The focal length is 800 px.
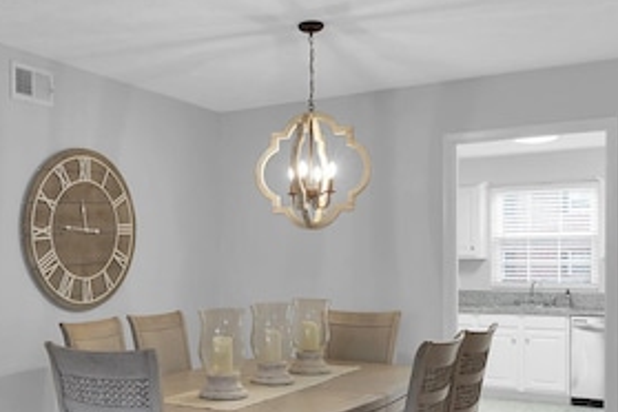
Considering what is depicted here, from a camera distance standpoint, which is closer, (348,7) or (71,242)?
(348,7)

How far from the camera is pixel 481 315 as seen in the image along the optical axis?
7.71 metres

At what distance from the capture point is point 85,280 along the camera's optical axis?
421 cm

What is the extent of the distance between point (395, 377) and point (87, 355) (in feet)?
5.50

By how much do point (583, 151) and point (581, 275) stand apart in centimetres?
112

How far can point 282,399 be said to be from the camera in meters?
3.08

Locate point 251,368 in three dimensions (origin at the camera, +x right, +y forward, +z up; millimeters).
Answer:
(-290, 3922, -810)

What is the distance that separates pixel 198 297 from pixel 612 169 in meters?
2.57

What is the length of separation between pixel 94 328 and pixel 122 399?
1.21 metres

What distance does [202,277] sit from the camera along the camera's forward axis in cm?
533

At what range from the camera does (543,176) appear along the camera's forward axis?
778 cm

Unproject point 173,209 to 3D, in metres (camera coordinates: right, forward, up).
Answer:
(-0.87, 5.06, -0.02)

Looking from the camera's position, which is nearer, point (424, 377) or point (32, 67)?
point (424, 377)

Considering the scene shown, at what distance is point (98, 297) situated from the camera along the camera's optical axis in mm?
4309

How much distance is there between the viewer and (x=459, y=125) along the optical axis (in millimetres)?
4856

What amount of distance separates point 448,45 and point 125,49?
5.22ft

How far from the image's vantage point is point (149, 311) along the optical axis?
4.77 m

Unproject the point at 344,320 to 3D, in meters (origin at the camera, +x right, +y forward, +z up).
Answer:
(0.18, 4.43, -0.63)

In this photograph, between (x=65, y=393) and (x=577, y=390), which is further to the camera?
(x=577, y=390)

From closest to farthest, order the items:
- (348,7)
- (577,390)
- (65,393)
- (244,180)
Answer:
(65,393), (348,7), (244,180), (577,390)

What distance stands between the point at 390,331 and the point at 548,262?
3.92 meters

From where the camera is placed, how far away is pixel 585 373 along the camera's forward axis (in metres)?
6.91

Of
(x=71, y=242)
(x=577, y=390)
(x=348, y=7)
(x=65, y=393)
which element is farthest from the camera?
(x=577, y=390)
